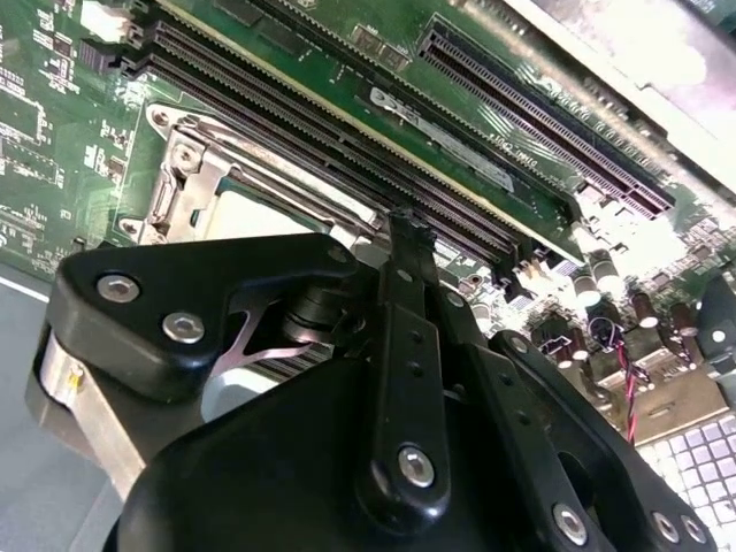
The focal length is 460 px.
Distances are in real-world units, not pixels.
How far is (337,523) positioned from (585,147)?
0.376ft

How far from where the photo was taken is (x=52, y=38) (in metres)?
0.136

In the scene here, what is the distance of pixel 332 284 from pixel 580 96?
0.087 m

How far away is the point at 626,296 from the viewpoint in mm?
173

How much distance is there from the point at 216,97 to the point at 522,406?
119mm

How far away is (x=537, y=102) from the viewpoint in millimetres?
120

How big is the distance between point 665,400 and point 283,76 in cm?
17.9

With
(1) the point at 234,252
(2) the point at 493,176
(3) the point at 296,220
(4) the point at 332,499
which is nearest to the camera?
(4) the point at 332,499

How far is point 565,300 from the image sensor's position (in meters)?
0.179

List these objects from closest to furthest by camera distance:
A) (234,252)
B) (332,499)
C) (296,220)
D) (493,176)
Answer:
(332,499)
(234,252)
(493,176)
(296,220)

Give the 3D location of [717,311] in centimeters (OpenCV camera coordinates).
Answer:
(13.0, 1.4, 16.7)

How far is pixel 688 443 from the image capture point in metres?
0.163

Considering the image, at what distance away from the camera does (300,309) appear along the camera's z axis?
0.108 meters

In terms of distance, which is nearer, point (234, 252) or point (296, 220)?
point (234, 252)

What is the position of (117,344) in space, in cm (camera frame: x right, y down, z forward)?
(-3.7, 1.0, 6.7)

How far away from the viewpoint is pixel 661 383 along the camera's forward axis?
0.589ft

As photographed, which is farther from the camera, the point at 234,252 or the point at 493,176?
the point at 493,176

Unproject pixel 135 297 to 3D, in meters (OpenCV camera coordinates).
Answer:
(-0.037, 0.004, 0.073)

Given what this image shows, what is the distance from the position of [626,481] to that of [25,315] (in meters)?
0.237

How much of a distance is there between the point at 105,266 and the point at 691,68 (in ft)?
0.293

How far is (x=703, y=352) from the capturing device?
0.558 feet

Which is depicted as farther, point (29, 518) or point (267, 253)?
point (29, 518)

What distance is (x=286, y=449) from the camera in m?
0.064
